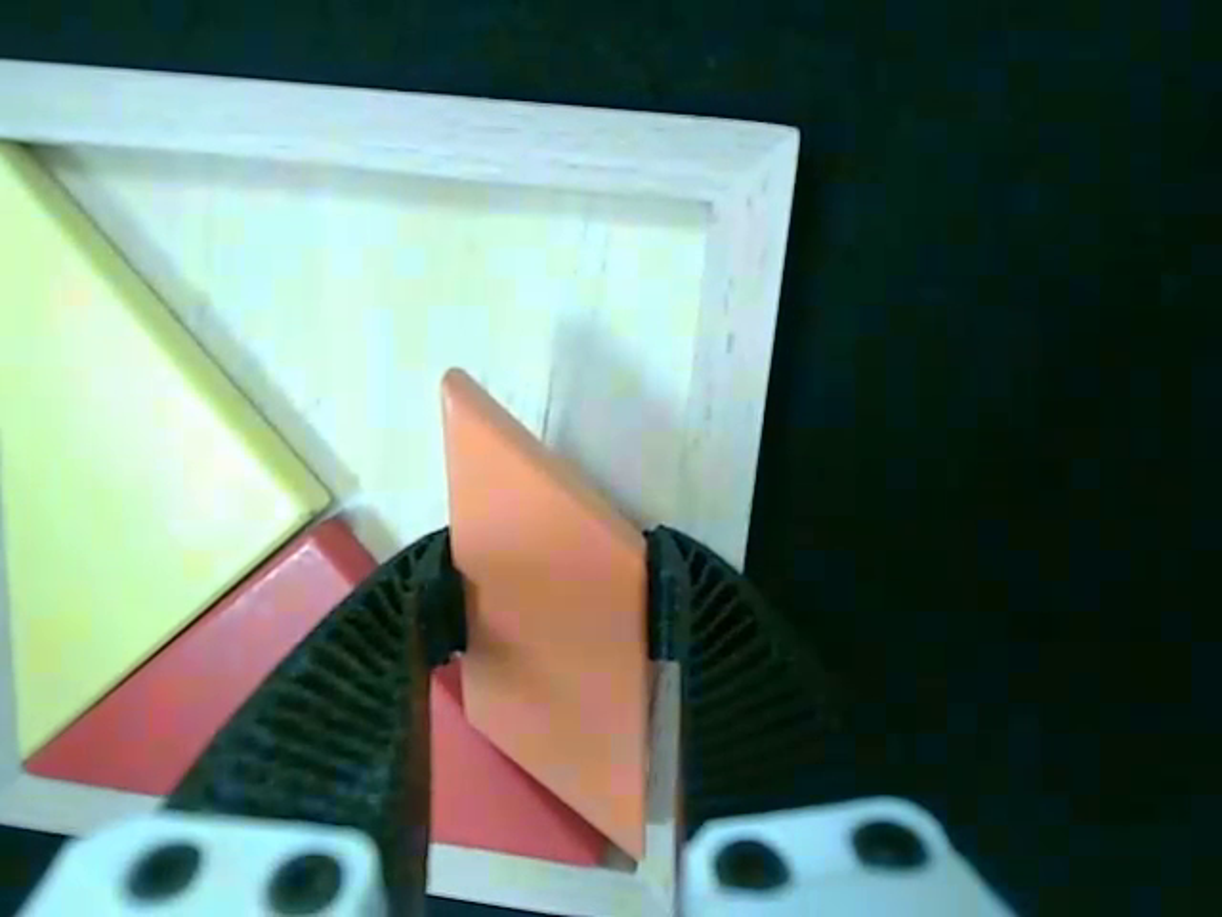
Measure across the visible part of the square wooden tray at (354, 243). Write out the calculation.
True size ≈ 6.8 cm
Opposite edges: (362, 538), (400, 94)
Size in the image = √((400 − 362)² + (538 − 94)²) = 446 px
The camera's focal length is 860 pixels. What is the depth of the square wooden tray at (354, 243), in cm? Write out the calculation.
Depth = focal length × true size / size in the image = 860 × 6.8 / 446 = 13.1 cm
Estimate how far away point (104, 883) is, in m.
0.07
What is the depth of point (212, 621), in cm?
14.5
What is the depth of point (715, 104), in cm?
12.2
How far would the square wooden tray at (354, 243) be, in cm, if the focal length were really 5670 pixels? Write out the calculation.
Depth = focal length × true size / size in the image = 5670 × 6.8 / 446 = 86.4 cm
